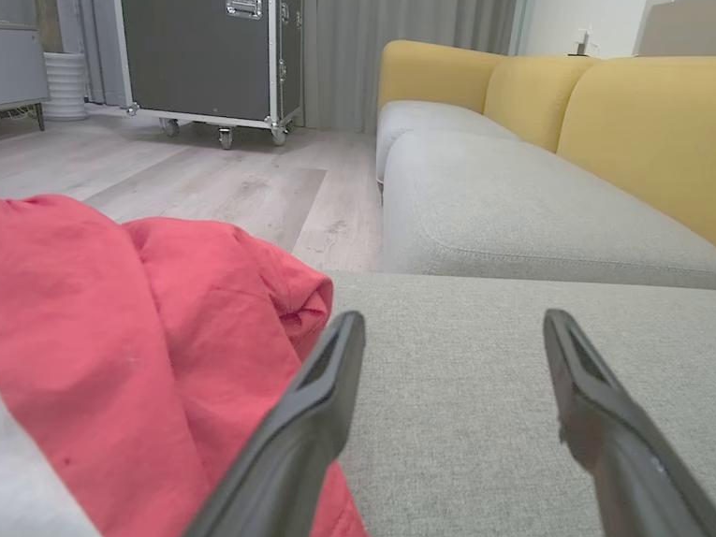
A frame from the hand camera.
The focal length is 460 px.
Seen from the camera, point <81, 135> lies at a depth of 261.0 cm.
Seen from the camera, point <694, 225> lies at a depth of 81.3 cm.
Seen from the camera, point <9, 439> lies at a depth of 16.9 cm.
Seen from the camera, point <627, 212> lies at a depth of 77.7 cm.
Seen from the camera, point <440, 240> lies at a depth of 65.7 cm.
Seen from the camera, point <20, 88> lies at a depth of 242.6 cm.
